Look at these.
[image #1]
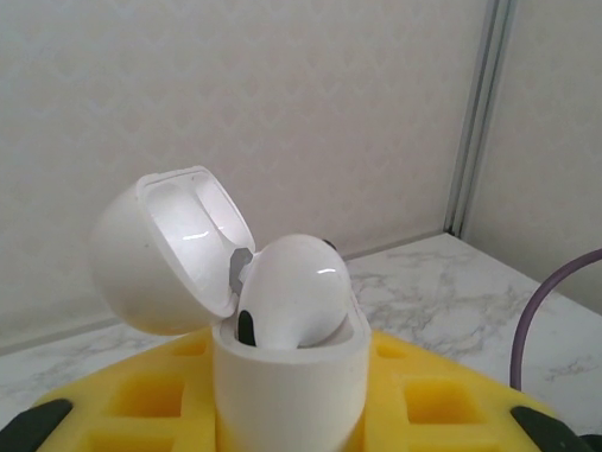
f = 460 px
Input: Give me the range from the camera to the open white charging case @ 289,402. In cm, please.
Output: Roughly 5.5 cm.
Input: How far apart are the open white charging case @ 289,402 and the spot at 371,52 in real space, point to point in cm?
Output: Roughly 70.9 cm.
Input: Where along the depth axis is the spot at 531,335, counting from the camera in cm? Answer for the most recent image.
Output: Roughly 65.2 cm.
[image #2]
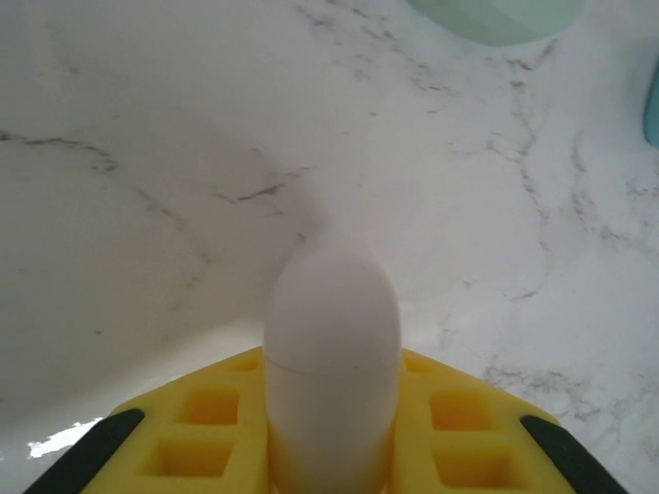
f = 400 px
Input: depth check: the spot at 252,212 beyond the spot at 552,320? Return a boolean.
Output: False
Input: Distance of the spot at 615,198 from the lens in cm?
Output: Roughly 19.6 cm.
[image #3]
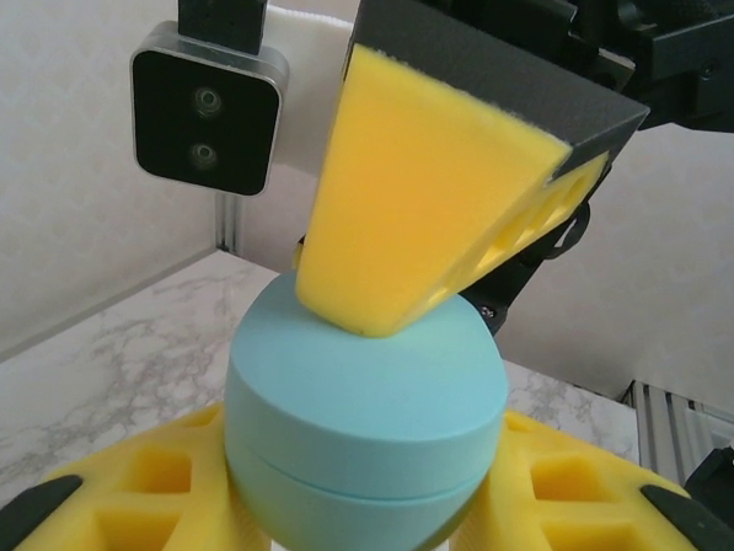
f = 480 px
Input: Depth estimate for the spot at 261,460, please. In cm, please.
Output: Roughly 5.8 cm.
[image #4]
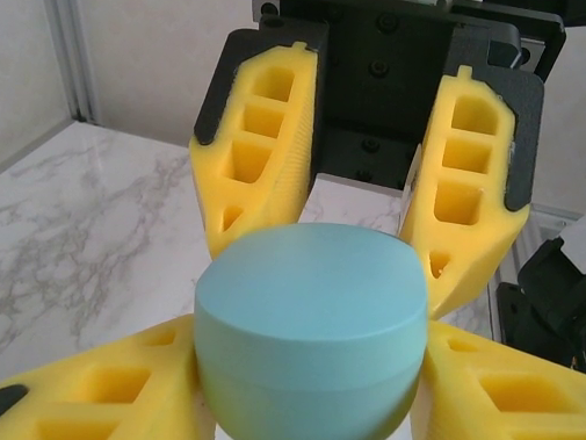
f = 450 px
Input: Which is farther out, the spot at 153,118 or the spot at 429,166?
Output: The spot at 153,118.
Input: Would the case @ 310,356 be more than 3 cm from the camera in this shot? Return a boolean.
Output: True
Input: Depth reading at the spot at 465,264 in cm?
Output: Roughly 9.6 cm.
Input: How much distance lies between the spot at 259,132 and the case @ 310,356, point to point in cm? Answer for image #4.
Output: Roughly 7.3 cm.
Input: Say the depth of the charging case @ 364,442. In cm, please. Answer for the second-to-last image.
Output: Roughly 5.3 cm.
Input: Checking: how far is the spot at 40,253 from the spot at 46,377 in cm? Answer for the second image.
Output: Roughly 2.7 cm.
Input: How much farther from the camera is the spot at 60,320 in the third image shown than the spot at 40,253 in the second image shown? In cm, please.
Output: 55.8 cm.
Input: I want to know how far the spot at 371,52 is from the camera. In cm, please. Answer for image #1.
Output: Roughly 69.6 cm.
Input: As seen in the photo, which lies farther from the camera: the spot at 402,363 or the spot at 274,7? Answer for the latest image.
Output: The spot at 274,7.
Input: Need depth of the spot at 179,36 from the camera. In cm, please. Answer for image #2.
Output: Roughly 8.6 cm.
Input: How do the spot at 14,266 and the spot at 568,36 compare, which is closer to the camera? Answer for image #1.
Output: The spot at 14,266.
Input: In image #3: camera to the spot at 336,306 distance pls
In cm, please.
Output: Roughly 6.8 cm.
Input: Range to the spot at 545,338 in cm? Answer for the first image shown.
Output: Roughly 64.9 cm.
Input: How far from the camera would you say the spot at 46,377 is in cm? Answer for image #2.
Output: Roughly 8.5 cm.
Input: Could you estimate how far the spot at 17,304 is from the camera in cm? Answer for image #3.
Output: Roughly 57.9 cm.
